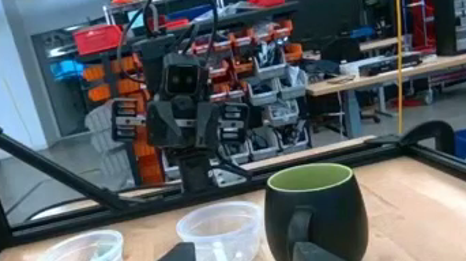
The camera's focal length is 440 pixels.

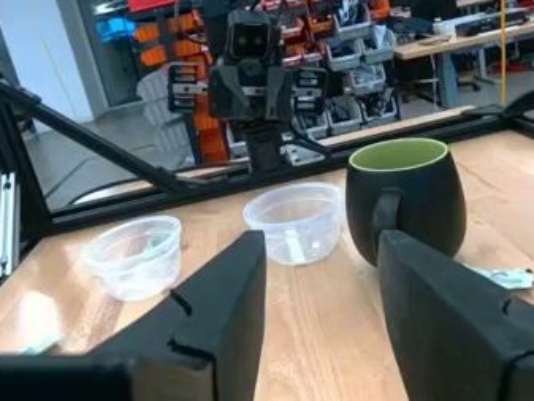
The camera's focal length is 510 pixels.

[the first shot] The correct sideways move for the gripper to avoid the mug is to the left.
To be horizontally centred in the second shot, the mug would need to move left.
